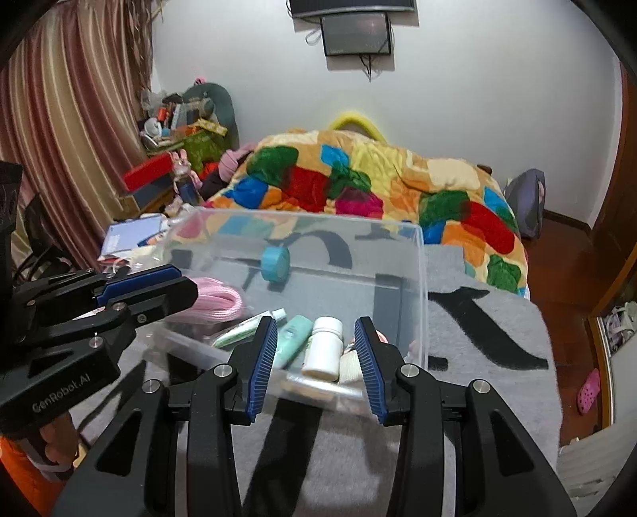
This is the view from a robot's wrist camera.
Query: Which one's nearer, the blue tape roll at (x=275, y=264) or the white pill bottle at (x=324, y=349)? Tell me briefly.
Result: The white pill bottle.
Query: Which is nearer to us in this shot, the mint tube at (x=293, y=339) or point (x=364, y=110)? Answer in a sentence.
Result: That's the mint tube at (x=293, y=339).
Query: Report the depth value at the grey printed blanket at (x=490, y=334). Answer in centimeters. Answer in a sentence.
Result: I'd estimate 19.1 cm.
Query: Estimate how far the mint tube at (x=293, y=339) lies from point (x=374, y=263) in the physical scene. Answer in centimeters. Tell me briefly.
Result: Best guess: 11.6 cm.
